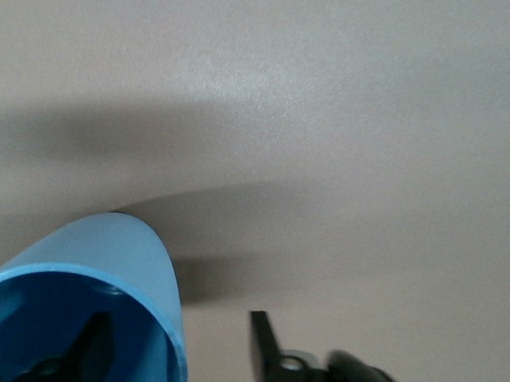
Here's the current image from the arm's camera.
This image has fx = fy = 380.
Operator: wrist camera: gripper needs up or down to point at the light-blue cup? Tell me briefly.
Robot: In the picture, up.
Operator: Left or right: where is the light-blue cup relative to the jaws? Tell me briefly.
Robot: Easy: left.
